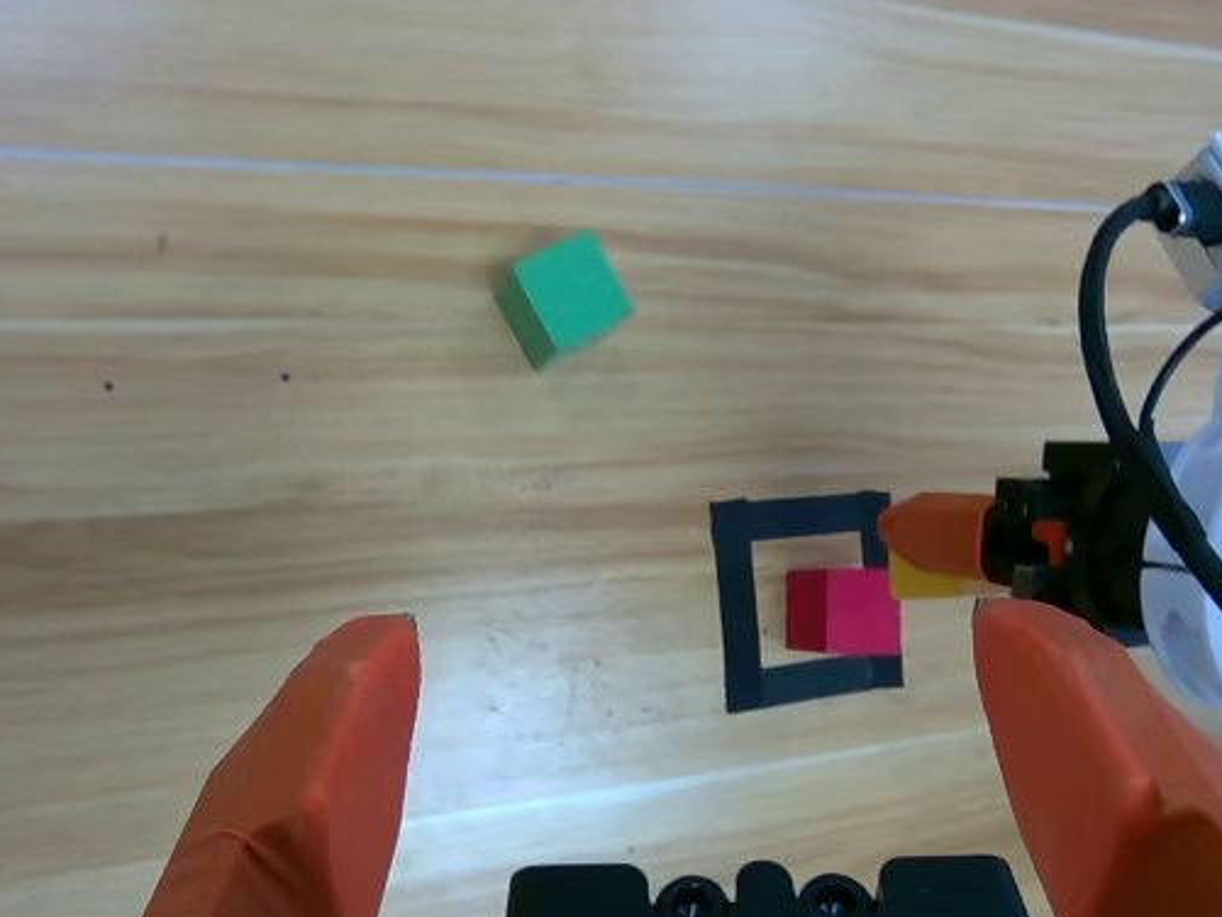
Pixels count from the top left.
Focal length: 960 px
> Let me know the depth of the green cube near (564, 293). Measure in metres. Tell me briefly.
Relative to the camera, the green cube near (564, 293) sits at a depth of 0.400 metres.
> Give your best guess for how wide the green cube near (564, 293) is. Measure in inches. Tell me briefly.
The width across the green cube near (564, 293) works out to 2.1 inches.
